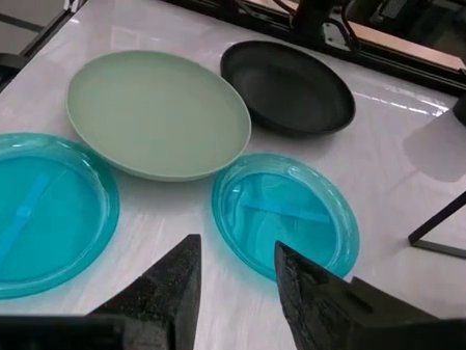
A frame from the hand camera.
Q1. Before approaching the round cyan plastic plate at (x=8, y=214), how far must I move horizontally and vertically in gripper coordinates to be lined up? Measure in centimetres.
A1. 17.1 to the left, then 6.2 down

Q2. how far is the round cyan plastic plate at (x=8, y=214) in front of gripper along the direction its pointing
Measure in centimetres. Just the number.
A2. 15.6

